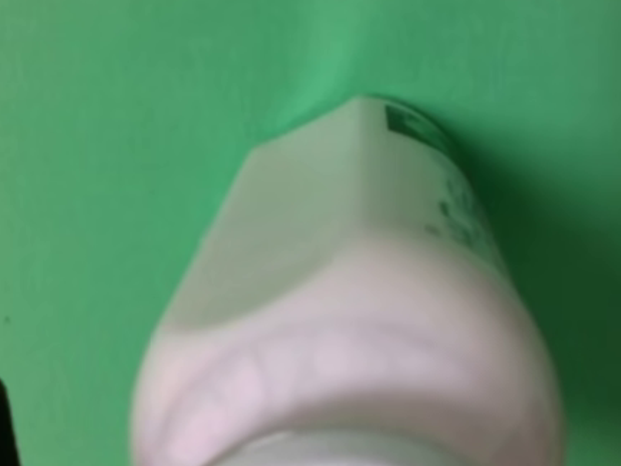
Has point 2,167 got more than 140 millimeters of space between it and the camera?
yes
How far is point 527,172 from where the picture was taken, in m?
around 0.211 meters
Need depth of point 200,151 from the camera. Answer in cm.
around 21.3 centimeters
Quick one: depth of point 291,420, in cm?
around 8.7 centimeters
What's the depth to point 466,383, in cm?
around 9.4 centimeters
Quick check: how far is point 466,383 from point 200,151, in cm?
around 13.1 centimeters
